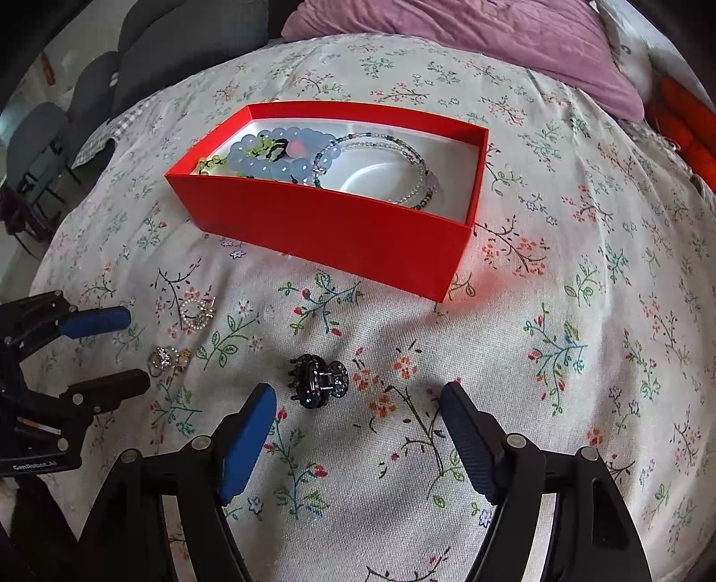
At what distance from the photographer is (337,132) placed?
0.487 ft

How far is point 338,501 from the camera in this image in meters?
0.098

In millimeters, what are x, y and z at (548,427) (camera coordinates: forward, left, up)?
(103, -92, -55)

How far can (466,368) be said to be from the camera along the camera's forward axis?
11.8 cm

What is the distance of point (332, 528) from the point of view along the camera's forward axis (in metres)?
0.091

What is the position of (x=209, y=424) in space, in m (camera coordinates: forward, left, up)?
(0.118, 0.077, -0.056)

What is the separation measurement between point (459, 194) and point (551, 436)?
0.420 ft

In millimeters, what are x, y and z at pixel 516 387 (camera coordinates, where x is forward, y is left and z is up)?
(113, -74, -34)

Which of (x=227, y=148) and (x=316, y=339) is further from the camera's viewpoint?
(x=227, y=148)

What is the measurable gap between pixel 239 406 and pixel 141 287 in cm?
12.3

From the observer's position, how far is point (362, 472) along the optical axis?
0.336 ft

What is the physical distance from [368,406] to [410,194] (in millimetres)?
101

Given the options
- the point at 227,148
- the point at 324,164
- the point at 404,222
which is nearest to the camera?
the point at 404,222

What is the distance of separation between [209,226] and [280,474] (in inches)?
6.26

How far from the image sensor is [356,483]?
0.331ft

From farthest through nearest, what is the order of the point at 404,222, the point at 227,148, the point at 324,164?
1. the point at 227,148
2. the point at 324,164
3. the point at 404,222

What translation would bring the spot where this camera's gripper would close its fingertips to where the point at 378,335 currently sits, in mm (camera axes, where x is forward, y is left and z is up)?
(1, -8, 27)

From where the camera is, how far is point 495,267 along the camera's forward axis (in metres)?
0.143

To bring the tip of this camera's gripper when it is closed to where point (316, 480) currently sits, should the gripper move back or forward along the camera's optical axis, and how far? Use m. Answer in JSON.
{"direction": "back", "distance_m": 0.026}

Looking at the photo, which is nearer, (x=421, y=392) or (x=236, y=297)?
(x=421, y=392)

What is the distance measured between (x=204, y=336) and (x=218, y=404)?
0.130ft

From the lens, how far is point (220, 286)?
147 mm

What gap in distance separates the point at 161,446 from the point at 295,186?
0.490ft

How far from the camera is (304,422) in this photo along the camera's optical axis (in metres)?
0.117

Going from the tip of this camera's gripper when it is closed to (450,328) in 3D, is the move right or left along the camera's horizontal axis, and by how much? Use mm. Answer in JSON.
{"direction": "right", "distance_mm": 42}

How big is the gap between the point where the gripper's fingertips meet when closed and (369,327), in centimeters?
3.1

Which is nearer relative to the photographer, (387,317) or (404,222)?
(404,222)
